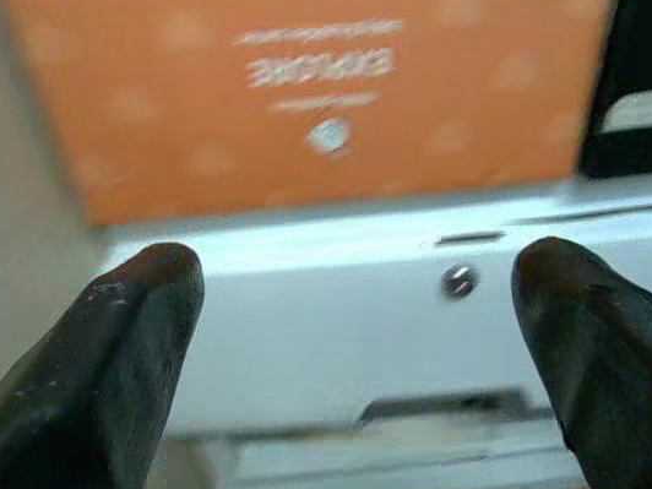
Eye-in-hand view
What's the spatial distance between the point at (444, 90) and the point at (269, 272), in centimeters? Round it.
13 centimeters
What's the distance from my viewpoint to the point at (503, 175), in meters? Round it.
0.26 meters
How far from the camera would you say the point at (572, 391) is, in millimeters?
77 millimeters
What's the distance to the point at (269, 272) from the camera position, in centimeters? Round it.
27 centimeters
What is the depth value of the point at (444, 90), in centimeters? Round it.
23 centimeters
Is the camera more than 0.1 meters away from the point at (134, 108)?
Yep
